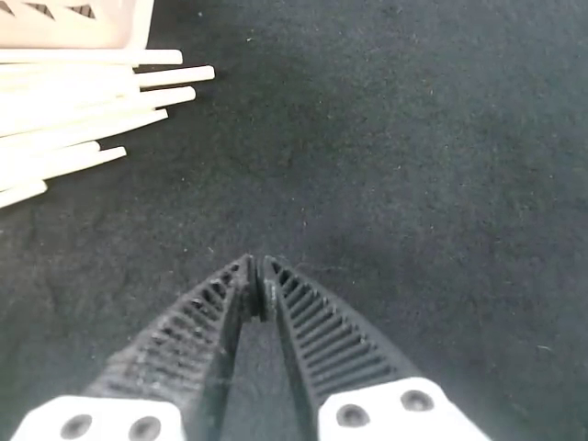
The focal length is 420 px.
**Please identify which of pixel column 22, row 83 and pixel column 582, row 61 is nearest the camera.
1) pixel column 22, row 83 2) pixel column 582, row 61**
1)

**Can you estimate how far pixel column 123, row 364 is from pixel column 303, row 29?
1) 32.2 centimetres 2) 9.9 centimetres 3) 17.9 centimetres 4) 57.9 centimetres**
3)

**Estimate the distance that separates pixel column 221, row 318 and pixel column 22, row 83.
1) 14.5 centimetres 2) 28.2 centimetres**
1)

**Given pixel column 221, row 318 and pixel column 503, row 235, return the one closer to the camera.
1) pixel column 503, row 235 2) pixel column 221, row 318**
2)

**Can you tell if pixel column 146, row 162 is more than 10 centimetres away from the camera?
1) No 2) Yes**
2)

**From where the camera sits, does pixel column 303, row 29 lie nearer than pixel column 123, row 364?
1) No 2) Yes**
1)

